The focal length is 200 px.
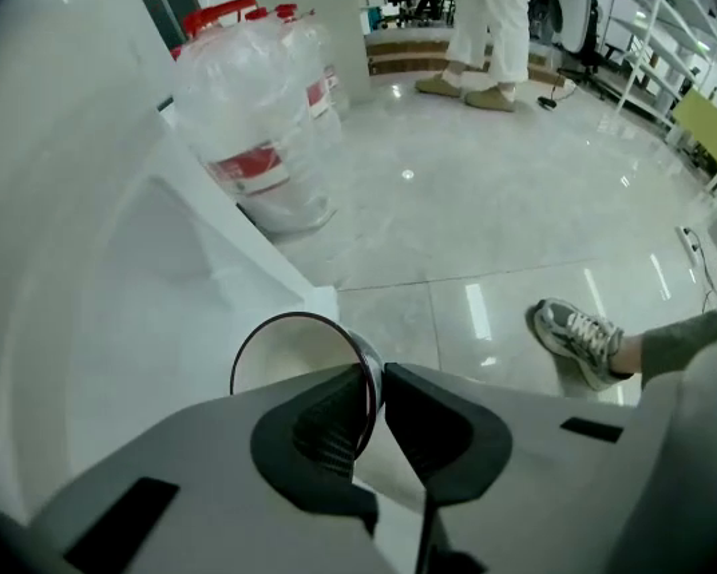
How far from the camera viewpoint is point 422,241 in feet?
1.506

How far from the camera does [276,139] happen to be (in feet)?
1.058

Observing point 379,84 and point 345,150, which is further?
point 379,84

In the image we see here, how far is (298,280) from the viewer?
36.0 cm

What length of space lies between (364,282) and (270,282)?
0.213 m

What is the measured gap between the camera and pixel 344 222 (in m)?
0.526

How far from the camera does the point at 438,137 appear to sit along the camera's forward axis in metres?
0.622

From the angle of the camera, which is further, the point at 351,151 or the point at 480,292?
the point at 351,151

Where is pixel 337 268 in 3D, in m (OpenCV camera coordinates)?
(-0.049, -0.044, 0.476)

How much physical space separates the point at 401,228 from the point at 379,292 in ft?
0.587

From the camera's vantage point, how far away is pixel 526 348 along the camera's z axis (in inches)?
12.90

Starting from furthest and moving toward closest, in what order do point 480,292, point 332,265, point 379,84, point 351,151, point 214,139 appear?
point 379,84
point 351,151
point 332,265
point 480,292
point 214,139

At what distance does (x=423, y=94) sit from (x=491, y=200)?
3.108 feet

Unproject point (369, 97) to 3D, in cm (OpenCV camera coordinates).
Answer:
(4.6, -105.3, 84.6)

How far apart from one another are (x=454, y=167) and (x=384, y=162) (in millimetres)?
233

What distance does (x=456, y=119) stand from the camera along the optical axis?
0.663 metres

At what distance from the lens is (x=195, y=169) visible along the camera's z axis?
0.446ft

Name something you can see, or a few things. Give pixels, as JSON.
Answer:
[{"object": "cup", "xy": [297, 359]}]
